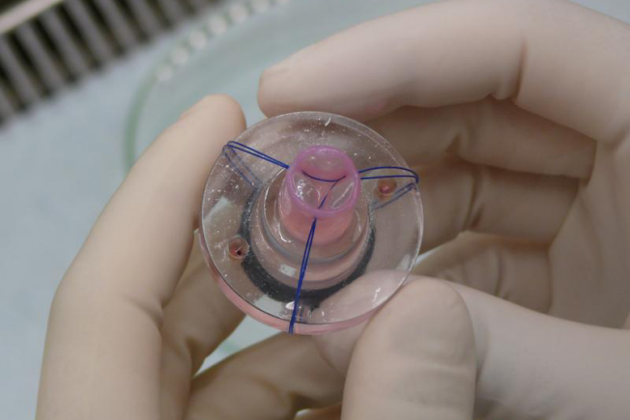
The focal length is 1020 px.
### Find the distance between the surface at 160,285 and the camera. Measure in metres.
Approximately 0.174 m.

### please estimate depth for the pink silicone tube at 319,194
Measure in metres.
Approximately 0.160 m.

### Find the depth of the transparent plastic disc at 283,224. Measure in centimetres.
Approximately 16.5 cm.

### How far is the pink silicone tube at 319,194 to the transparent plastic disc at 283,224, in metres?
Approximately 0.009 m.

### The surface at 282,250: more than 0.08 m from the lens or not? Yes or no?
Yes.

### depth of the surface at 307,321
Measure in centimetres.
Approximately 16.4 cm.

